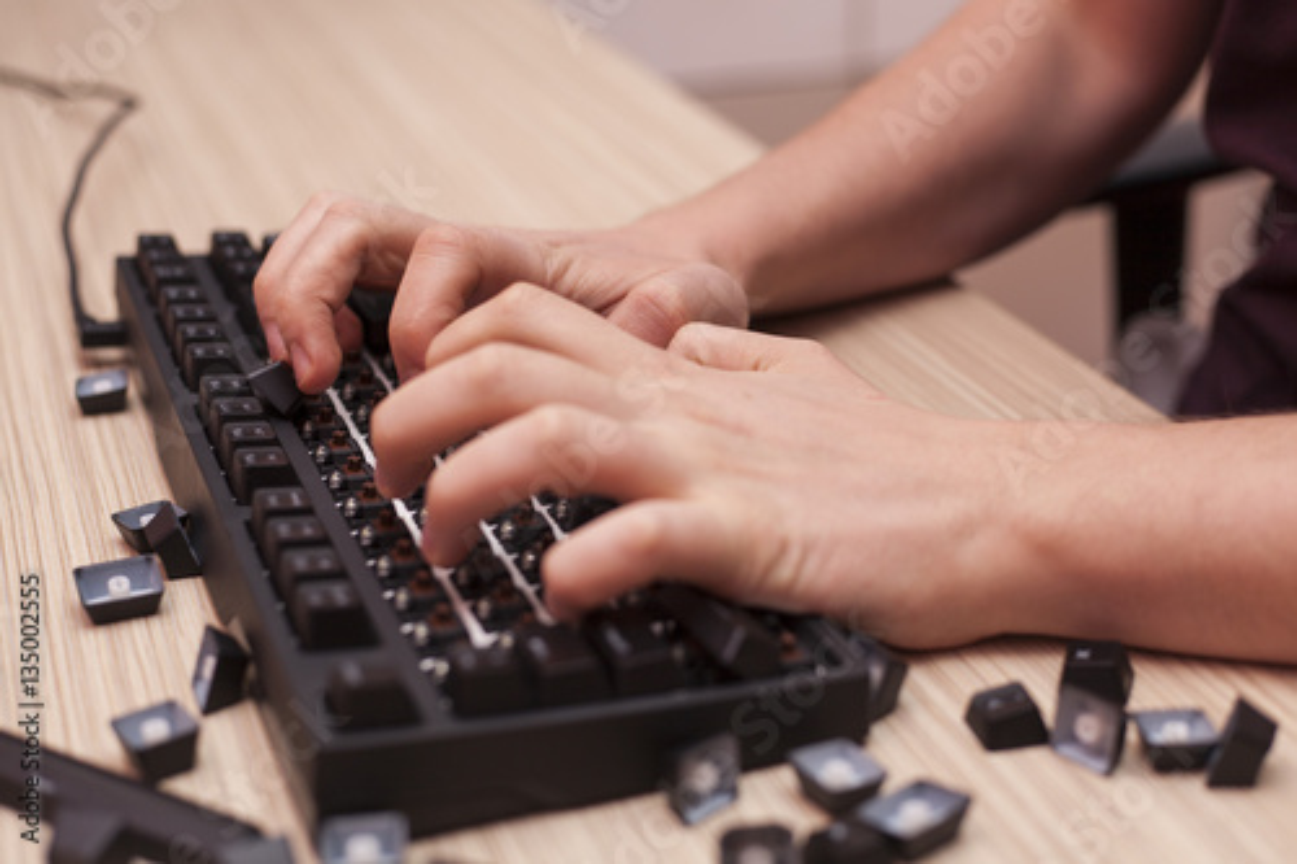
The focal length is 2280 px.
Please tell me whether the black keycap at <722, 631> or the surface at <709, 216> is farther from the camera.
surface at <709, 216>
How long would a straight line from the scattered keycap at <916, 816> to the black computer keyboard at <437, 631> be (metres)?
0.133
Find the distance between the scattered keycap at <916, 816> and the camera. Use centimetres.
56.3
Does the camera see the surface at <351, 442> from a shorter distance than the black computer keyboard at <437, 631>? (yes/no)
no
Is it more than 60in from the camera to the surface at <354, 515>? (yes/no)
no
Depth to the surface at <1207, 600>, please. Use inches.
24.9
